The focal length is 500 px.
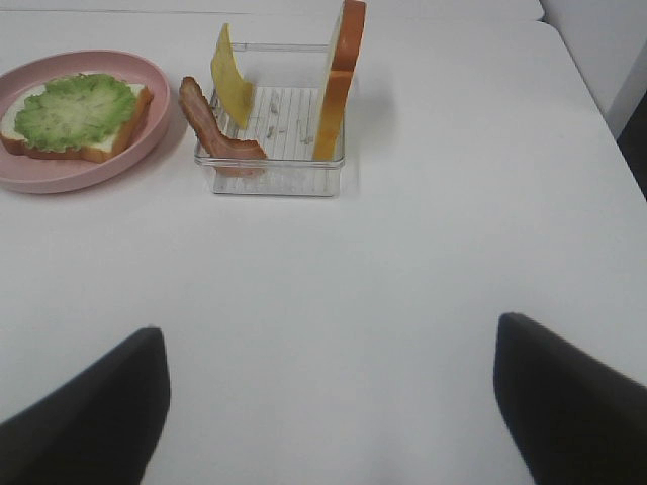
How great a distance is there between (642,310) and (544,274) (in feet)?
0.24

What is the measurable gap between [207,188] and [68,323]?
16.7 cm

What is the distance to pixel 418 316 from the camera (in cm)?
39.4

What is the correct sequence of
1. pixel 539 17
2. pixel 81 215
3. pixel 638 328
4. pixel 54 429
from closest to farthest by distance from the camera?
1. pixel 54 429
2. pixel 638 328
3. pixel 81 215
4. pixel 539 17

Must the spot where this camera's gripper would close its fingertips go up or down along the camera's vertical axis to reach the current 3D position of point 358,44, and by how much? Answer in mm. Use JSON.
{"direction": "up", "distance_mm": 179}

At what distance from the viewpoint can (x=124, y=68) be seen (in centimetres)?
57.7

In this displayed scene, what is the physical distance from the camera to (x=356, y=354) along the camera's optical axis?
0.37 metres

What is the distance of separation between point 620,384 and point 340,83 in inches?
14.78

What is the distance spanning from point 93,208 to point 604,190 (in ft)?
1.56

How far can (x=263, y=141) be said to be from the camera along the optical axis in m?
0.53

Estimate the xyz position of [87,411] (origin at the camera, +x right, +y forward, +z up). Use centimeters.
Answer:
(-3.9, 8.3, -3.1)

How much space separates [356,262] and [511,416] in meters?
0.31

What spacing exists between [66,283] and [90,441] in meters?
0.37

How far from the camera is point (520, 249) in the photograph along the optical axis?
0.44 metres

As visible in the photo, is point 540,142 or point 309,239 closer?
point 309,239

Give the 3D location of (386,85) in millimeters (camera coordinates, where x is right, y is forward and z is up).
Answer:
(73, 586, 161)

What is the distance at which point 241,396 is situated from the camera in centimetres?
35.4

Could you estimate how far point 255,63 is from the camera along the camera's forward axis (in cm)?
57.0

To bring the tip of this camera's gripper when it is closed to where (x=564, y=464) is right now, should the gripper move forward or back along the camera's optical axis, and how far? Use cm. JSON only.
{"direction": "back", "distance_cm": 2.8}

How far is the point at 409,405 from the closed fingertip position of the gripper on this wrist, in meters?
0.26

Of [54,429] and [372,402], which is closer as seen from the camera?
[54,429]

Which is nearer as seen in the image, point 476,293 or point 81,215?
point 476,293

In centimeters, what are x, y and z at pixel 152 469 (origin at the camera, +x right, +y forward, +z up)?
(-10.9, 32.5, -15.6)

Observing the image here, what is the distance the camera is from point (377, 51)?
0.63 metres

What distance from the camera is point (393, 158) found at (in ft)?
1.67

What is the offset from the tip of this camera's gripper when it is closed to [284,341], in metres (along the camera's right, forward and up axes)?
(-0.030, 0.260, -0.056)

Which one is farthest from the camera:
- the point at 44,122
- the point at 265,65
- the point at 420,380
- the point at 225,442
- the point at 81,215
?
the point at 265,65
